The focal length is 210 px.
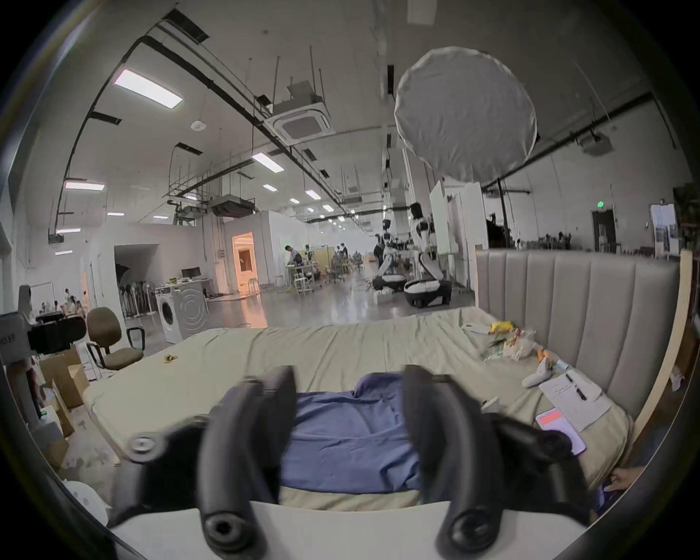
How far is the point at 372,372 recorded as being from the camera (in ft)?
2.228

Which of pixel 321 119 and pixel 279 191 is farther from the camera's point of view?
pixel 279 191

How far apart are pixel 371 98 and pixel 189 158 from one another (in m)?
6.362

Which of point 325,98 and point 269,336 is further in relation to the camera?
point 325,98

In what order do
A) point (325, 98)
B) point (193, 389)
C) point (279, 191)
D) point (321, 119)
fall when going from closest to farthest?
point (193, 389)
point (321, 119)
point (325, 98)
point (279, 191)

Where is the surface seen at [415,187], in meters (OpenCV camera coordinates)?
(1.973, -2.811, 5.691)

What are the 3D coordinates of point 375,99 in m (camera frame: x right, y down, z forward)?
(0.722, -5.094, 4.338)

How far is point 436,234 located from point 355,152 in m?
5.395

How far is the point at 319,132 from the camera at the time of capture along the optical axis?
3.233m

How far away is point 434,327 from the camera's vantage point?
96.9 cm

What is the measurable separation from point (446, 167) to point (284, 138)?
133.56 inches

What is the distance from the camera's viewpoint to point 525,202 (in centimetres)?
468.4

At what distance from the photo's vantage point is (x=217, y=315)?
4.193 m

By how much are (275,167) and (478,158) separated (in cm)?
502.5

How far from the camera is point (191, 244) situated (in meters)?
6.355

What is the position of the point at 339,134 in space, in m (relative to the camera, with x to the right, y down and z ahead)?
(-0.364, -5.056, 6.051)

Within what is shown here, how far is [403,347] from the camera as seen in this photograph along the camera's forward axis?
2.709ft

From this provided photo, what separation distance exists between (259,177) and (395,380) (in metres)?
9.036

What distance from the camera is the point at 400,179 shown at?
716.9 cm

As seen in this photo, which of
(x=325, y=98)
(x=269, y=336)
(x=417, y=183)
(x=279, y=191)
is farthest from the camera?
(x=279, y=191)

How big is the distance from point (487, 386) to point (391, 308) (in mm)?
2802

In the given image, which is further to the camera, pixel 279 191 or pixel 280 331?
pixel 279 191

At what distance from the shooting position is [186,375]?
0.655 metres
